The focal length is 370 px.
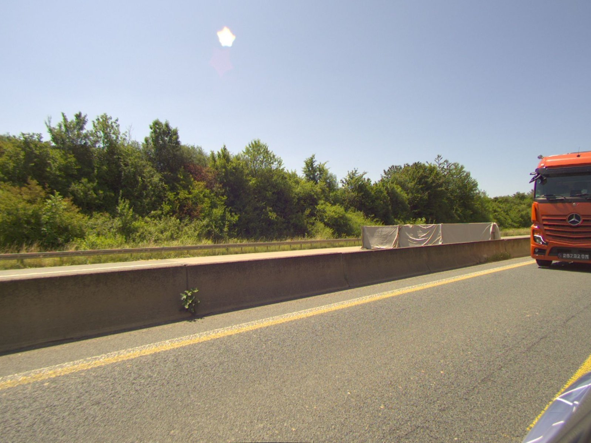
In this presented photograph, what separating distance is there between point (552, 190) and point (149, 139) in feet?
113

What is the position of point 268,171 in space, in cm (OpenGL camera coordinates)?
(-304, 539, -4120)

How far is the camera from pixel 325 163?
1923 inches

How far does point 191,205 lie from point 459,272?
25.4 metres

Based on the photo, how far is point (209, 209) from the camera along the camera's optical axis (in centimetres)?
3262

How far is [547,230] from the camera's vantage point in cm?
1257

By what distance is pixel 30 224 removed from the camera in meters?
22.0

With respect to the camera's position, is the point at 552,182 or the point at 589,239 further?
the point at 552,182

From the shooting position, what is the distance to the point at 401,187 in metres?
63.0

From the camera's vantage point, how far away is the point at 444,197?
67.2 metres

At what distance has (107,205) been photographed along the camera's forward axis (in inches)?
1130

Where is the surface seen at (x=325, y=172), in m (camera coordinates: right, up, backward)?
(3.83, 6.02, -47.09)

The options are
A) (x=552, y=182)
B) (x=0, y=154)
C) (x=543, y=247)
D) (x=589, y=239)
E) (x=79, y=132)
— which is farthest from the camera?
(x=79, y=132)

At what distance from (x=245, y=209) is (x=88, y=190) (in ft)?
44.3

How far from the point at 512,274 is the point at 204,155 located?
1292 inches

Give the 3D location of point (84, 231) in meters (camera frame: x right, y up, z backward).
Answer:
(-14.41, -0.66, -24.20)

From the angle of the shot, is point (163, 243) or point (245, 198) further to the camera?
point (245, 198)

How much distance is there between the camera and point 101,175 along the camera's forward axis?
97.6ft

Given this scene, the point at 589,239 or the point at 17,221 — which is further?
the point at 17,221

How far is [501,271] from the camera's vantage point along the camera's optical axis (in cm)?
1122

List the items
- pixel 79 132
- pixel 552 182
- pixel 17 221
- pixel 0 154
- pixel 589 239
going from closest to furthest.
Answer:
1. pixel 589 239
2. pixel 552 182
3. pixel 17 221
4. pixel 0 154
5. pixel 79 132

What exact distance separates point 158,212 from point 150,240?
4.20m

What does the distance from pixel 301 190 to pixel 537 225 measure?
2995cm
